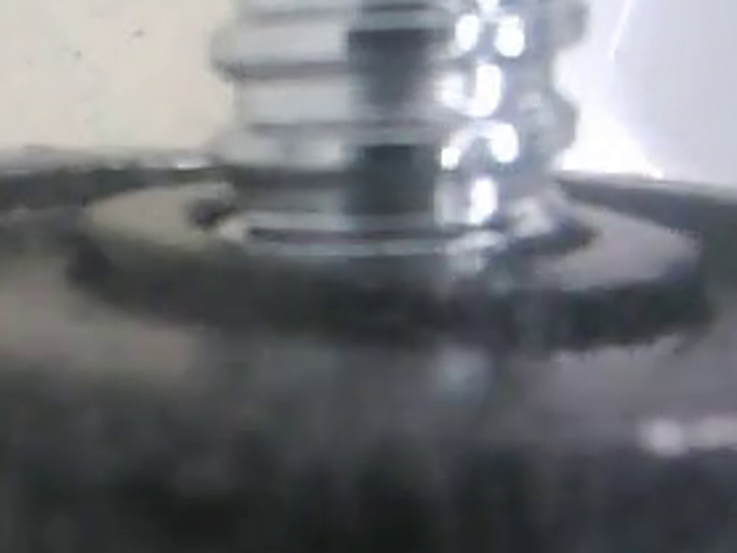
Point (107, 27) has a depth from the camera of 22cm.
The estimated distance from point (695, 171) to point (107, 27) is 10cm.
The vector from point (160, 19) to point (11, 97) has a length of 3cm.
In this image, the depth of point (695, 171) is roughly 20cm.
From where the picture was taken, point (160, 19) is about 22cm away.
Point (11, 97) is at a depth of 22cm.
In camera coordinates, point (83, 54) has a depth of 22cm.
